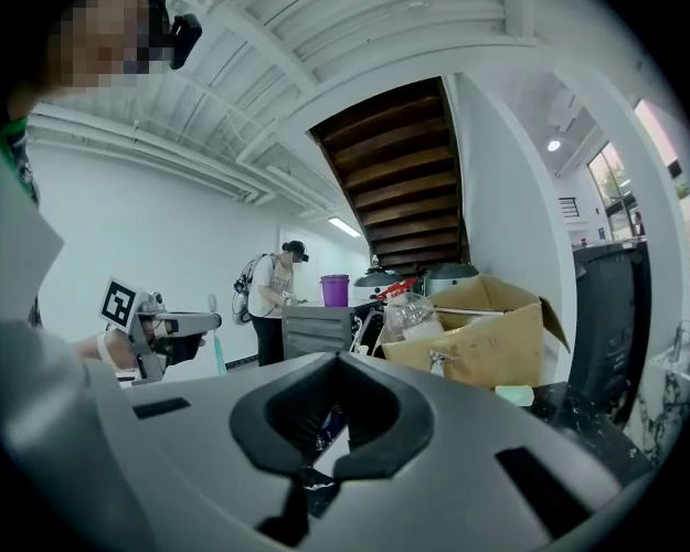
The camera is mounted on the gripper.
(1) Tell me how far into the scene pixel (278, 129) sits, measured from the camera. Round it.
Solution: About 45 inches.
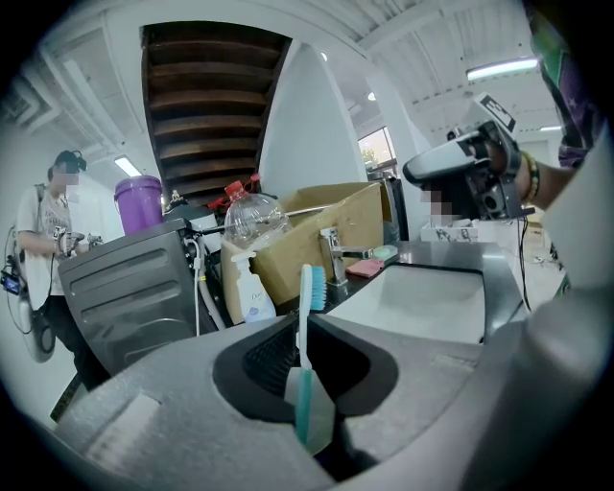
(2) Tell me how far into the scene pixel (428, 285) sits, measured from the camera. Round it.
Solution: About 13 inches.
